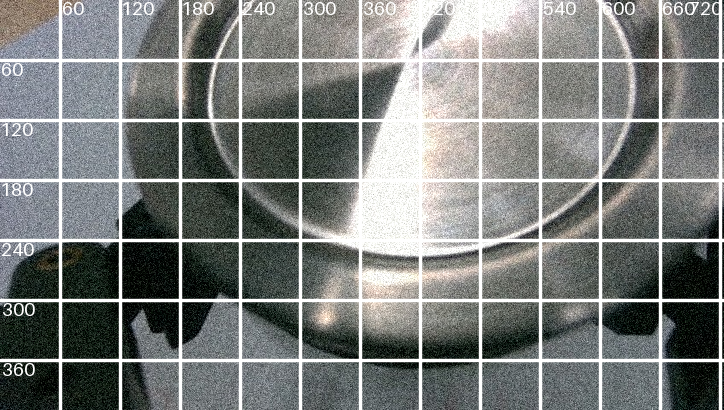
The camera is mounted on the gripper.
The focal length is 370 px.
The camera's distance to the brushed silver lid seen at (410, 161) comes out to 69 millimeters.
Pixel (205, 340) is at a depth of 182 millimeters.
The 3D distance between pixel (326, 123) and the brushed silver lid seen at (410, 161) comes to 18 millimeters.
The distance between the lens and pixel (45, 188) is 222 millimeters.
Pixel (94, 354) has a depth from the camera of 52 millimeters.
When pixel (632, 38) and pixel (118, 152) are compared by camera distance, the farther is pixel (118, 152).
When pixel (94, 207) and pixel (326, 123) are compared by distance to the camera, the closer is pixel (326, 123).
